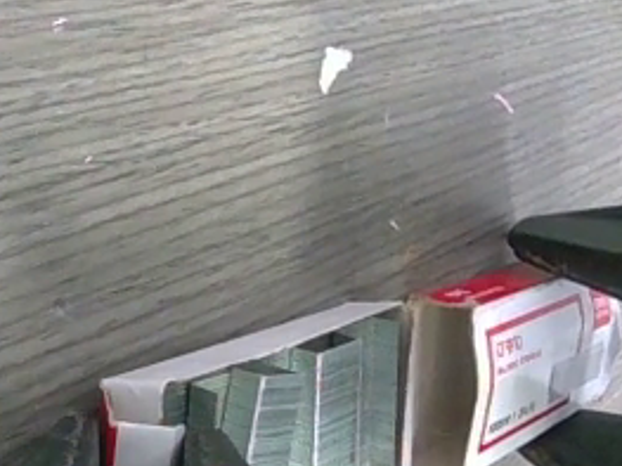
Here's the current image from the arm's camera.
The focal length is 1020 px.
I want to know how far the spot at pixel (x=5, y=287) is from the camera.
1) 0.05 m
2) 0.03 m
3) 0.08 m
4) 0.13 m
4) 0.13 m
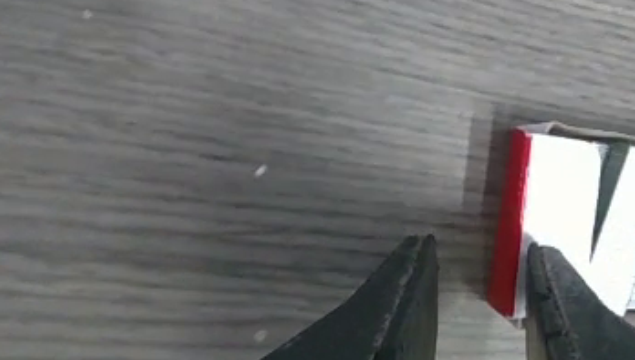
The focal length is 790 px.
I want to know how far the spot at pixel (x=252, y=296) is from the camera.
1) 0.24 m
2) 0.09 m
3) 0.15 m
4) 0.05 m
3) 0.15 m
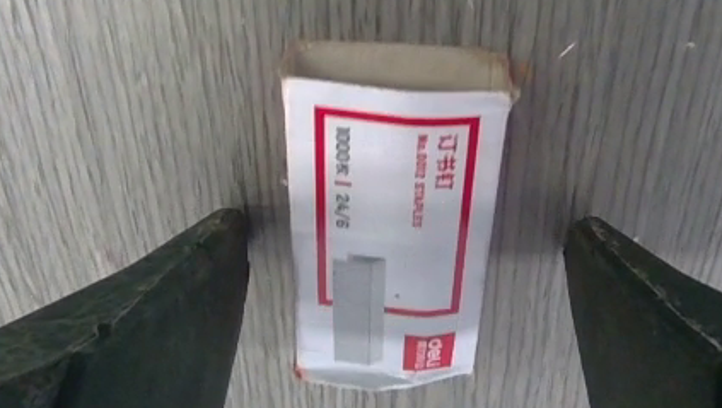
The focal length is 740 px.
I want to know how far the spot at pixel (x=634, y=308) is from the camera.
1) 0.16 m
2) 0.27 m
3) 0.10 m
3) 0.10 m
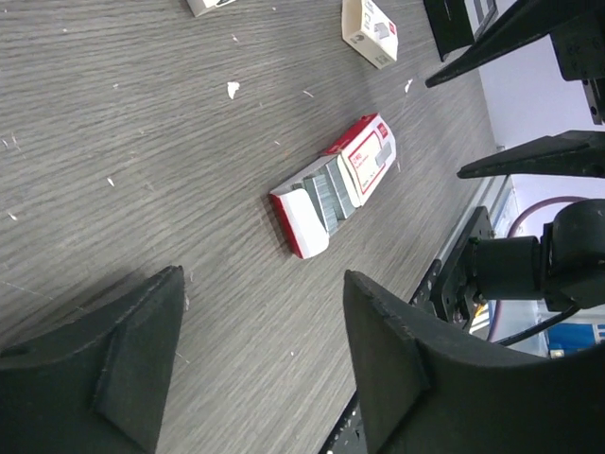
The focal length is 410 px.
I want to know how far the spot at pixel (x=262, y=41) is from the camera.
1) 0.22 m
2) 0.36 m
1) 0.22 m
